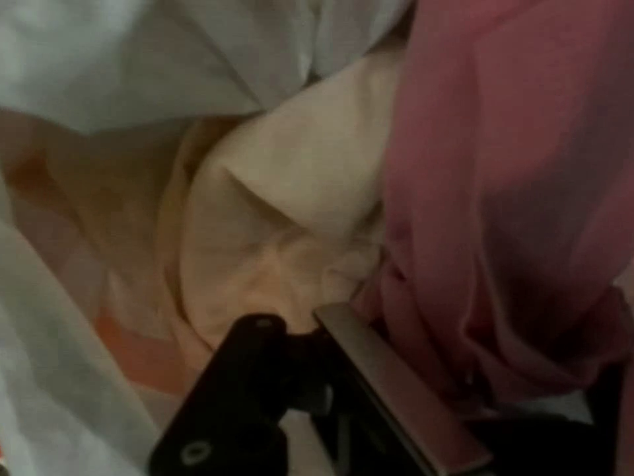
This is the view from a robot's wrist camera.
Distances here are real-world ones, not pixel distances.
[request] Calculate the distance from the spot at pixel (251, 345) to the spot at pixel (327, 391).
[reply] Roughly 21mm in a straight line.
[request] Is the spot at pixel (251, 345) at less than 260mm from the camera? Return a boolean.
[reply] True
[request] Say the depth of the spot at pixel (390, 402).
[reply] I'd say 89mm.
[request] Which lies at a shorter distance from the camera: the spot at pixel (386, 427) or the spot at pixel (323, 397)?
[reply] The spot at pixel (386, 427), it seems.
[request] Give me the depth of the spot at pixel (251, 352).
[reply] The depth is 109mm.
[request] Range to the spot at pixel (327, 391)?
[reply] The spot at pixel (327, 391) sits about 113mm away.
